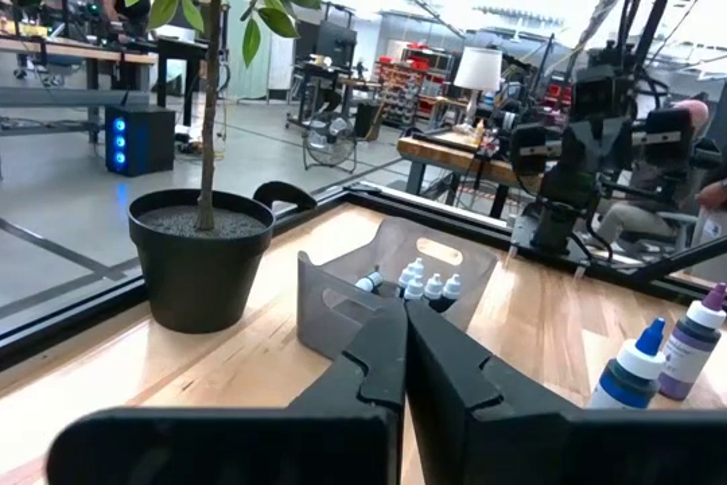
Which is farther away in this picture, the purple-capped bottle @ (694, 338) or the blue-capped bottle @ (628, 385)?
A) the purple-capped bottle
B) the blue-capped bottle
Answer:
A) the purple-capped bottle
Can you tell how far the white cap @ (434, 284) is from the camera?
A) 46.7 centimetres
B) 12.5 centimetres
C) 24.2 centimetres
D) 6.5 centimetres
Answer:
A) 46.7 centimetres
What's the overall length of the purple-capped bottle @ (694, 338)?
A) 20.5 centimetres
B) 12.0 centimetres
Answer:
B) 12.0 centimetres
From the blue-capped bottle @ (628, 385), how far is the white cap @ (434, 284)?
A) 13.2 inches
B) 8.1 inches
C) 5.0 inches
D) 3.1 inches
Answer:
B) 8.1 inches
